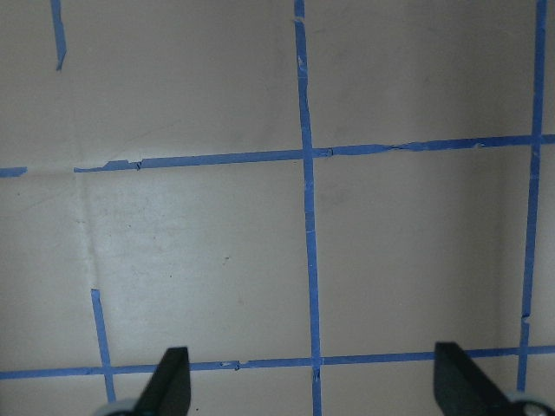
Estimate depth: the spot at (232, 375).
47.4 cm
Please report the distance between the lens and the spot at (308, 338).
46.4 cm
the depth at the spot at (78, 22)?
40.4 cm
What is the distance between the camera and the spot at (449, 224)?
43.7 cm
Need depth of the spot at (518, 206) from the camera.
43.2 cm
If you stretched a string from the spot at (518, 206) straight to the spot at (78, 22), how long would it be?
49.5 cm
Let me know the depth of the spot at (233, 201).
43.6 cm
